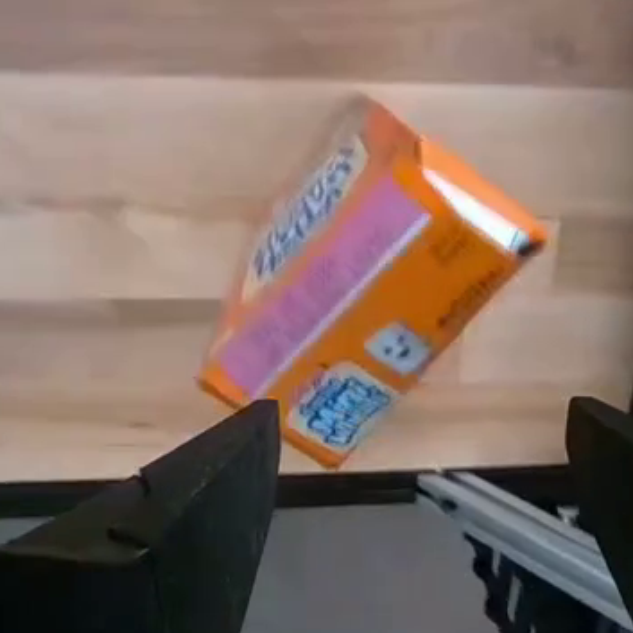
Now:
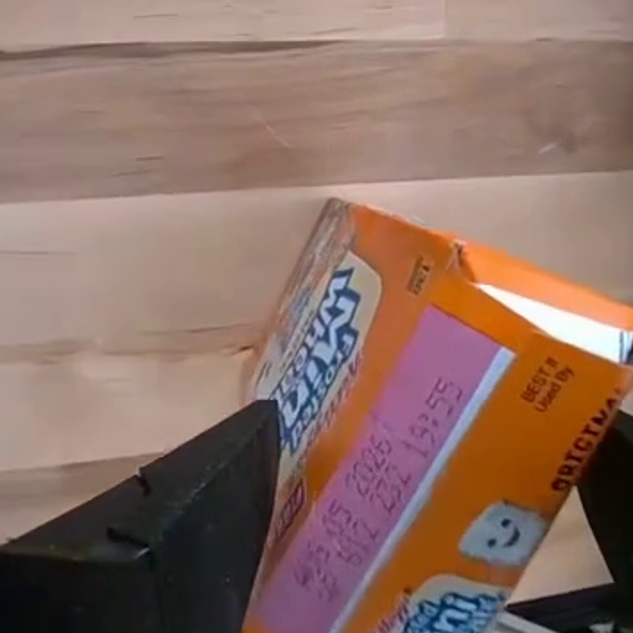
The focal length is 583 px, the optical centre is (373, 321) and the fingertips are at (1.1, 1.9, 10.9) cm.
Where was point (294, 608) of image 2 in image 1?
[246, 361]
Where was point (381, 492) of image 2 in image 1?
[322, 295]
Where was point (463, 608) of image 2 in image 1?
[359, 392]
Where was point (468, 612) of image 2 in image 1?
[362, 396]
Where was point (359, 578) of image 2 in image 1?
[293, 349]
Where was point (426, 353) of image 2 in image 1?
[379, 208]
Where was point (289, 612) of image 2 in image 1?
[242, 362]
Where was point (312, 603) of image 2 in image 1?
[259, 359]
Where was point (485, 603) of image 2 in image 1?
[374, 394]
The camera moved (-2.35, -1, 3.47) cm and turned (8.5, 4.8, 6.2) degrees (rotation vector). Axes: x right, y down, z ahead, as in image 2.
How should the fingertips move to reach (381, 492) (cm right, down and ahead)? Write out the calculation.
Same point in image 1: (322, 295)
Lens distortion: small
Without the rotation = (322, 295) rotated by (-8.5, -4.8, -6.2) degrees = (274, 390)
Disparity in x = 274 - 381 = -107 px
Pixels from centre = 274 - 373 = -99 px
Depth = (focal length * move right - pixels from centre * move ahead) / disparity = (583 * (-2.35) - (-99) * 3.47) / (-107) = (-1370.05 - (-343.53)) / (-107) = -1026.52 / (-107) = 9.6 cm
Right of the camera = (x - centre x) * depth / focal length = (381 - 373) * 9.6 / 583 = 0.1 cm
Down from the camera = (y - centre y) * depth / focal length = (492 - 321) * 9.6 / 583 = 2.8 cm
From the fingertips = (right, down, depth) - fingertips = (0.1, 2.8, 9.6) - (1.1, 1.9, 10.9) = (-1.0, 0.9, -1.3) cm
Between the fingers? yes
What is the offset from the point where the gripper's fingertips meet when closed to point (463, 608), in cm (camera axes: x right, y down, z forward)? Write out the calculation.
Same point in image 1: (359, 392)
Lens distortion: small
Without the rotation = (359, 392) rotated by (-8.5, -4.8, -6.2) degrees = (322, 486)
Disparity in x = 322 - 463 = -141 px
Pixels from centre = 322 - 373 = -51 px
Depth = (focal length * move right - pixels from centre * move ahead) / disparity = (583 * (-2.35) - (-51) * 3.47) / (-141) = (-1370.05 - (-176.97)) / (-141) = -1193.08 / (-141) = 8.5 cm
Right of the camera = (x - centre x) * depth / focal length = (463 - 373) * 8.5 / 583 = 1.3 cm
Down from the camera = (y - centre y) * depth / focal length = (608 - 321) * 8.5 / 583 = 4.2 cm
From the fingertips = (right, down, depth) - fingertips = (1.3, 4.2, 8.5) - (1.1, 1.9, 10.9) = (0.2, 2.3, -2.4) cm
Between the fingers? maybe
